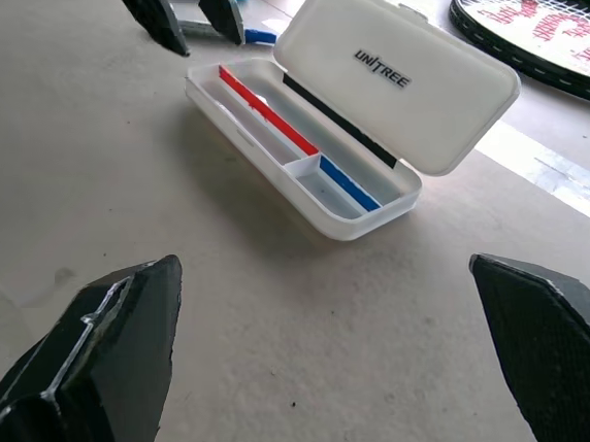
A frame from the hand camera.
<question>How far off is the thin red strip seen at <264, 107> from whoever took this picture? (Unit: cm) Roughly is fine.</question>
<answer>Approx. 31 cm.</answer>
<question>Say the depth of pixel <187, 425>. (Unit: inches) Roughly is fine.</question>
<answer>Approx. 7 in.</answer>
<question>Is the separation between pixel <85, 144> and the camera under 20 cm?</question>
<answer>No.</answer>
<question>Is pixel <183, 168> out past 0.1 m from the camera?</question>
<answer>Yes.</answer>
